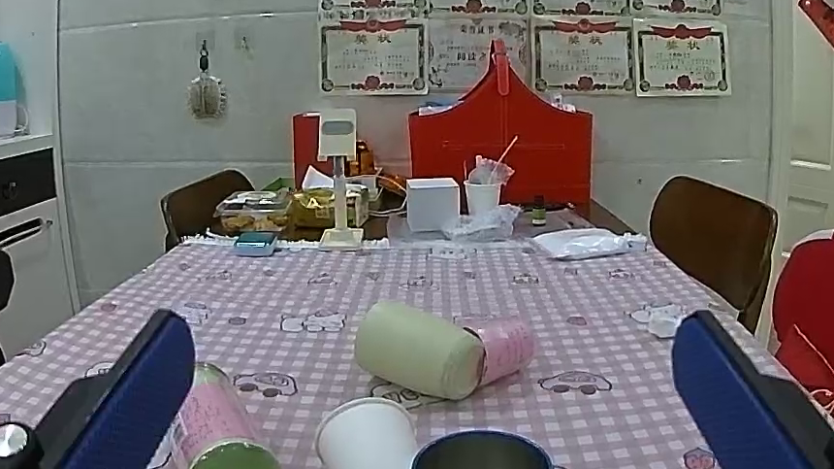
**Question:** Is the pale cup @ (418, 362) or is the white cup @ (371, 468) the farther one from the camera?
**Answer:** pale cup

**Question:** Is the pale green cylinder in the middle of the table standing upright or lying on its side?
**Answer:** Lying on its side

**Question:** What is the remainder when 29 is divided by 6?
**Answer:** The remainder is 5.

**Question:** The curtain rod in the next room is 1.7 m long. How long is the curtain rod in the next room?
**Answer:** The curtain rod in the next room is 1.7 m long.

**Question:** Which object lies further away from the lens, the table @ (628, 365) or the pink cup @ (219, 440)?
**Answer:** table

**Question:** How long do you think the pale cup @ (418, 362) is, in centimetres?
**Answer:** 11.8

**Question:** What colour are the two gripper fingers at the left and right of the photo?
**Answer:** Blue

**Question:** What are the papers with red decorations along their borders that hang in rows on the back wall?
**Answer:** Award certificates

